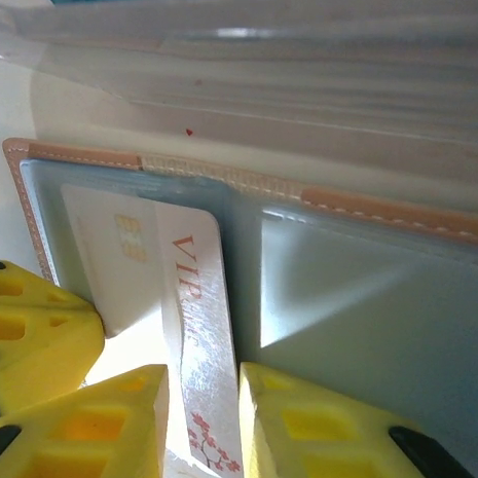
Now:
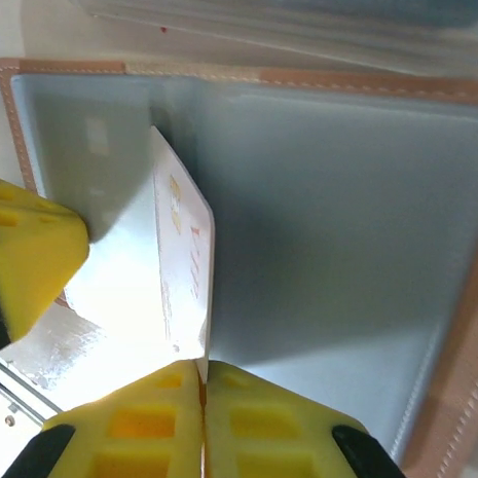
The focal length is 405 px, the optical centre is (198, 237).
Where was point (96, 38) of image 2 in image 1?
[110, 127]
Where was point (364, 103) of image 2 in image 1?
[435, 245]
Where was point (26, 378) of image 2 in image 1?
hidden
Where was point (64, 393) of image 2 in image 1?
hidden
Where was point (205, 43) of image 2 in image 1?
[235, 150]
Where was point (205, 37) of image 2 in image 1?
[235, 144]
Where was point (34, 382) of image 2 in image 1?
hidden
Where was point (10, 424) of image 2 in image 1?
hidden
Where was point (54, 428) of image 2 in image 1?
on the gripper
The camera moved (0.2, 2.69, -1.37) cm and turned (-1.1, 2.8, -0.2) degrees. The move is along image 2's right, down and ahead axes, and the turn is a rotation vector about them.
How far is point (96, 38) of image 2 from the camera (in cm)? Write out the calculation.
Match in image 1: (110, 127)
Lens distortion: small
Corrected for the turn = (110, 127) rotated by (1.1, -2.8, 0.2) degrees = (89, 117)
Parallax in y = 117 - 38 = 79 px
Pixels from centre = 117 - 237 = -120 px
Depth = (focal length * move down - pixels from centre * move ahead) / parallax = (405 * 2.69 - (-120) * (-1.37)) / 79 = (1089.45 - 164.4) / 79 = 925.05 / 79 = 11.7 cm
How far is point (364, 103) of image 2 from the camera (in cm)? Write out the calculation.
Match in image 1: (435, 245)
Lens distortion: small
Corrected for the turn = (435, 245) rotated by (1.1, -2.8, 0.2) degrees = (409, 238)
Parallax in y = 238 - 103 = 135 px
Pixels from centre = 238 - 237 = 1 px
Depth = (focal length * move down - pixels from centre * move ahead) / parallax = (405 * 2.69 - 1 * (-1.37)) / 135 = (1089.45 - (-1.37)) / 135 = 1090.82 / 135 = 8.1 cm
